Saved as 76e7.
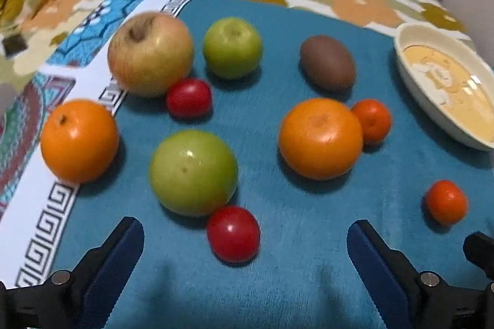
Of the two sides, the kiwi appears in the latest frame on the right.
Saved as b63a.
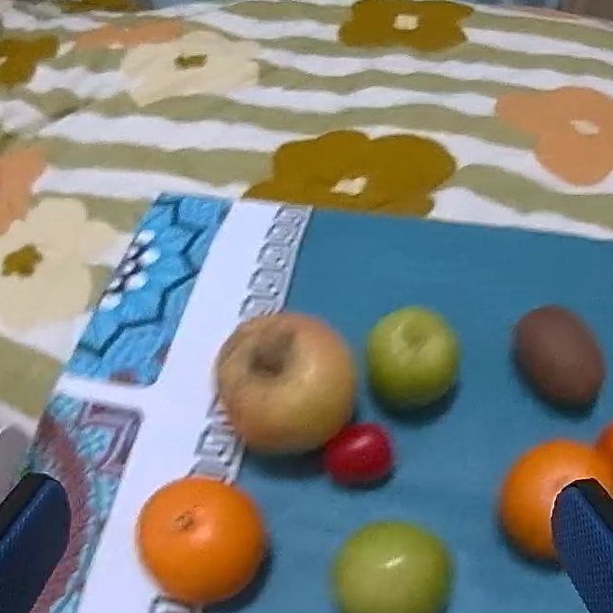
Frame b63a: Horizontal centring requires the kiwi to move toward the left.
